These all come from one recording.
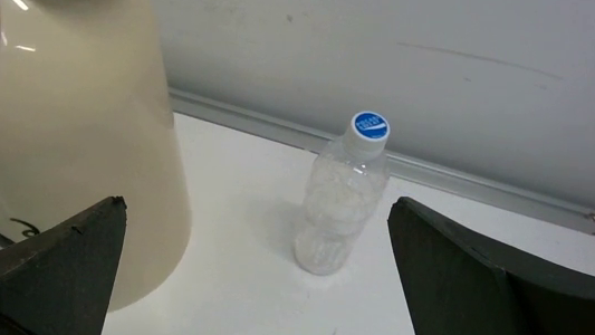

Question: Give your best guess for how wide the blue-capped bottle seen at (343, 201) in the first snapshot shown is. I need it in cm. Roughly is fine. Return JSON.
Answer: {"value_cm": 6}

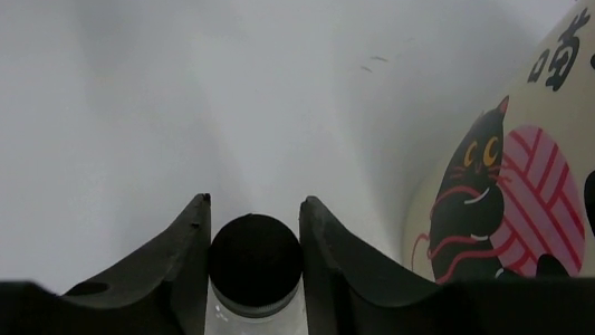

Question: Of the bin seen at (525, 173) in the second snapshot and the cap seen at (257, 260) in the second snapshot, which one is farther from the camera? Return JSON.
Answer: {"value": "bin"}

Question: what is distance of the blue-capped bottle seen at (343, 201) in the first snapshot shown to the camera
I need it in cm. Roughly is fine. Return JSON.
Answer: {"value_cm": 36}

